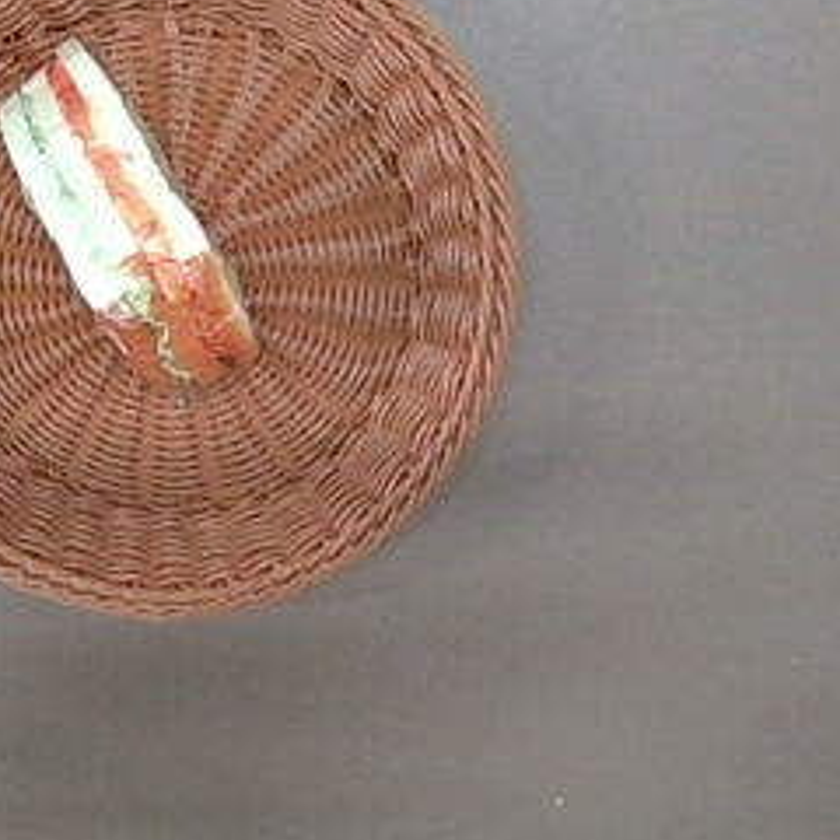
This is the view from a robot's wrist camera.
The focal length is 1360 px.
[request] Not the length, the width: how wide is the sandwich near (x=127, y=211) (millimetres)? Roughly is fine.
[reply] 47
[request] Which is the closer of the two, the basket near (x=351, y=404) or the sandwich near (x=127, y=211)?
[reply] sandwich
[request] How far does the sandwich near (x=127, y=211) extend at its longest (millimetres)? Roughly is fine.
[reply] 145
